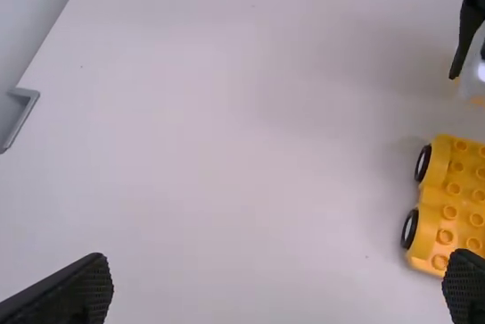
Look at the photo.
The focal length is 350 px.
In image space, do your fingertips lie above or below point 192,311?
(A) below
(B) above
(B)
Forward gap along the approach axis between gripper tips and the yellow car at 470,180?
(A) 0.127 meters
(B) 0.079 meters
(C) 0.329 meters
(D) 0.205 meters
(A)
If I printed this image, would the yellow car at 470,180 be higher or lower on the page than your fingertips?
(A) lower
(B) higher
(B)
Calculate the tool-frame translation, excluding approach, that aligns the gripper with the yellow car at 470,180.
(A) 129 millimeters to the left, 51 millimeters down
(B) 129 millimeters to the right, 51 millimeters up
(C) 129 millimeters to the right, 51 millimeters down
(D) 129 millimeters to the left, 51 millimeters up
(C)
